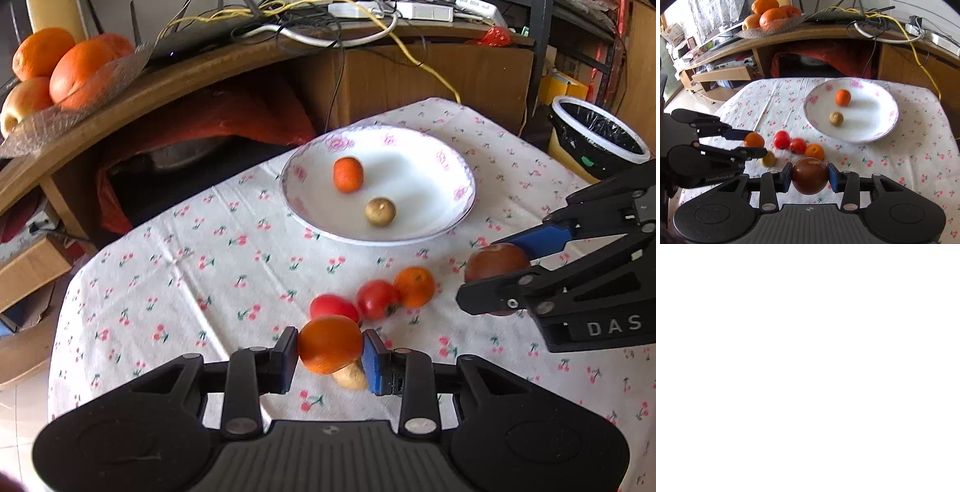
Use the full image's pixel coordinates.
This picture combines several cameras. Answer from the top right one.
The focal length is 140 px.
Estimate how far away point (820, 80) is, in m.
0.35
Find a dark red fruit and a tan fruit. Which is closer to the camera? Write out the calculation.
Dark red fruit: at (810, 178), depth ≈ 11.7 cm
Tan fruit: at (768, 159), depth ≈ 21.2 cm
Comparison: 11.7 < 21.2
Closer to the camera: dark red fruit
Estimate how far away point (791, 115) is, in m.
0.30
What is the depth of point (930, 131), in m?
0.21
